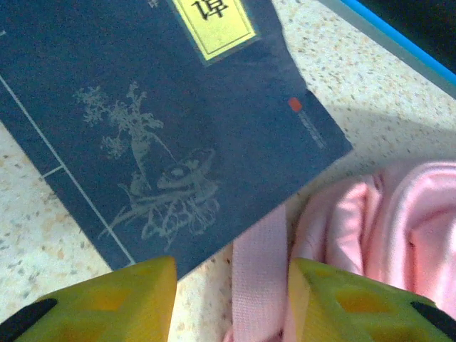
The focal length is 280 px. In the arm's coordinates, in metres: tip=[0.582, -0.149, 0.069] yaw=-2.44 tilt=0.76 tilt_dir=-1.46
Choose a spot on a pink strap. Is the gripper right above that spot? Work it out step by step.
Pink strap: pixel (258, 256)
Where the gripper would land: (194, 256)
Gap right in the picture ≈ 0.029 m
Gap up in the picture ≈ -0.001 m
Picture right, in the arm's axes = (cos(yaw), sin(yaw)) = (cos(-2.44), sin(-2.44)) = (-0.764, -0.645)
Picture up, in the arm's axes = (-sin(yaw), cos(yaw)) = (0.645, -0.764)
Move = gap right × picture right + gap up × picture up = 0.029 × (-0.764, -0.645) + (-0.001) × (0.645, -0.764) = (-0.023, -0.018) m
Target = tip + move = (0.582, -0.149) + (-0.023, -0.018) = (0.559, -0.167) m
Length of the move = √((-0.023)² + (-0.018)²) = 0.029 m
Lined up (within 0.02 m)? 0.029 ≥ 0.02, so no
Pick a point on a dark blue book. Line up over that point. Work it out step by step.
Dark blue book: pixel (164, 121)
Where the gripper would land: (194, 256)
Gap right in the picture ≈ -0.016 m
Gap up in the picture ≈ 0.061 m
Picture right, in the arm's axes = (cos(yaw), sin(yaw)) = (cos(-2.44), sin(-2.44)) = (-0.764, -0.645)
Picture up, in the arm's axes = (-sin(yaw), cos(yaw)) = (0.645, -0.764)
Move = gap right × picture right + gap up × picture up = -0.016 × (-0.764, -0.645) + 0.061 × (0.645, -0.764) = (0.052, -0.036) m
Target = tip + move = (0.582, -0.149) + (0.052, -0.036) = (0.634, -0.185) m
Length of the move = √(0.052² + (-0.036)²) = 0.063 m
Lined up before the move (within 0.02 m)? 0.063 ≥ 0.02, so no
